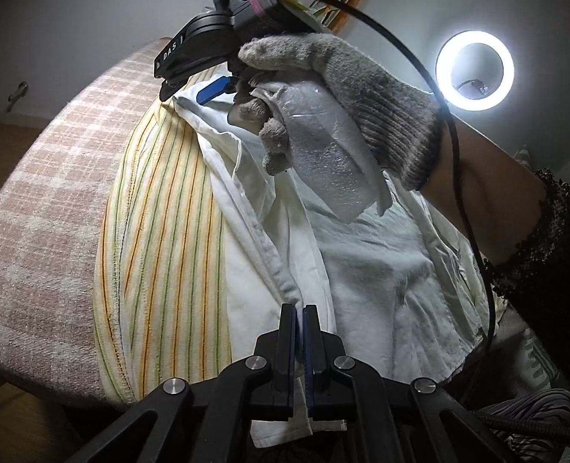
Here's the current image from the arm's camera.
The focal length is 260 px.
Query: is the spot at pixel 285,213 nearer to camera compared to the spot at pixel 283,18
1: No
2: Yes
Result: 1
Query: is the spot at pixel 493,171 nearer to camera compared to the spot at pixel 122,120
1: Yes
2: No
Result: 1
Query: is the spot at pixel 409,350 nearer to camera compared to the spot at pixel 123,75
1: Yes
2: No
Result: 1
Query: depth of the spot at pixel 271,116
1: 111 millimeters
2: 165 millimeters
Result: 2
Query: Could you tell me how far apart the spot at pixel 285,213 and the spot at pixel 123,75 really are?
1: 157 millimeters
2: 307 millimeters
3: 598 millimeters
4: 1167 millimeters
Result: 2
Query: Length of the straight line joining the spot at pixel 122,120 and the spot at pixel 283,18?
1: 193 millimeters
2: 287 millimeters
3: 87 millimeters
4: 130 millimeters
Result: 1
